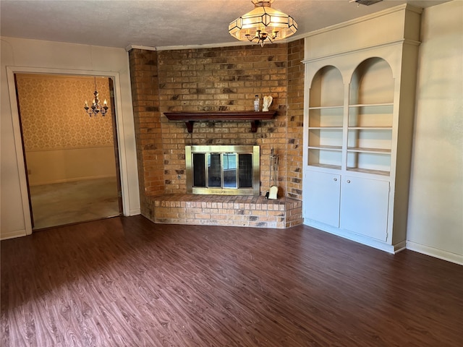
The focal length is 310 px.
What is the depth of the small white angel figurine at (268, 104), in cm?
410.2
